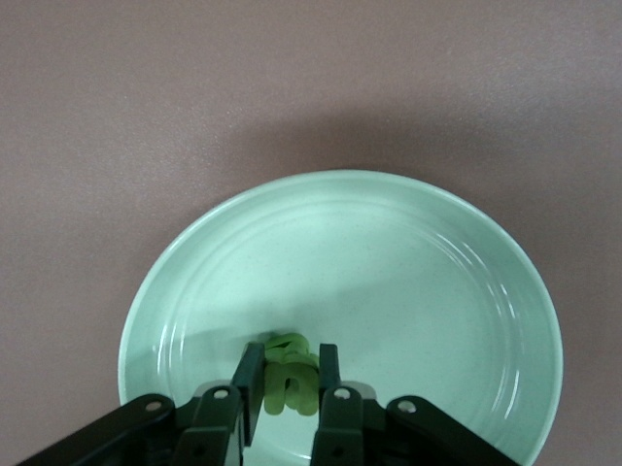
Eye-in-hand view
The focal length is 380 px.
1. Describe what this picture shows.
A black two-fingered gripper holds a small, lumpy green object over a pale green plate on a plain brownish surface.
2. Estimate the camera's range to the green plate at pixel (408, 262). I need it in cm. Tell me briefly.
Along the camera's viewing axis, the green plate at pixel (408, 262) is 18.0 cm out.
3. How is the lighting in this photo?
The lighting is soft and somewhat dim, with a blurry shadow on the surface and a few glossy highlights.
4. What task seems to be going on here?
Picking up or placing a small object
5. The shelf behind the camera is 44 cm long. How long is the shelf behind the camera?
The shelf is 44 cm long.
